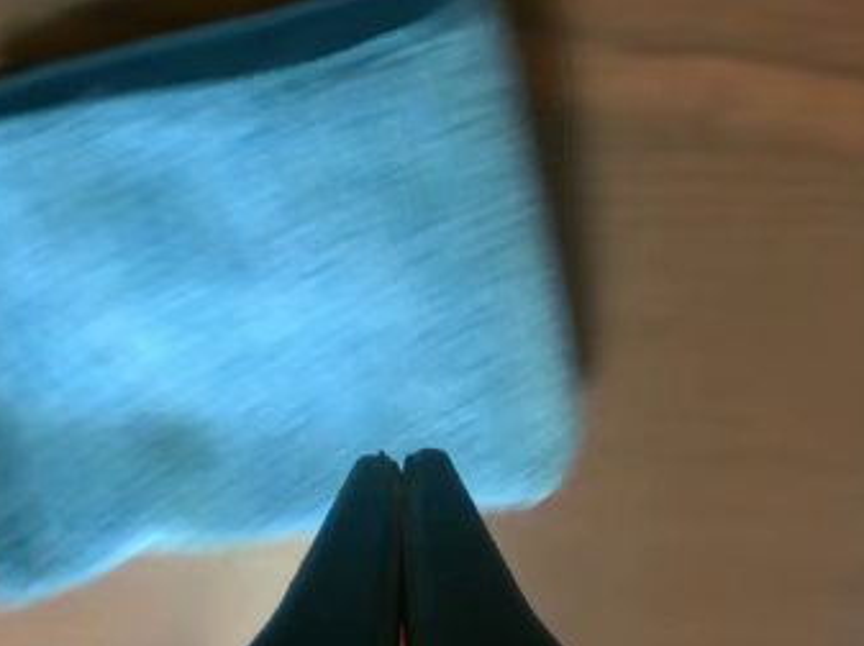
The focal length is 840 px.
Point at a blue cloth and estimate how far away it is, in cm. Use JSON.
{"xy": [201, 285], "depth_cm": 17.7}
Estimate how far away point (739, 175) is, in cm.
18.7
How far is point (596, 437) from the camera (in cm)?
22.0
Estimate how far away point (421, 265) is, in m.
0.171
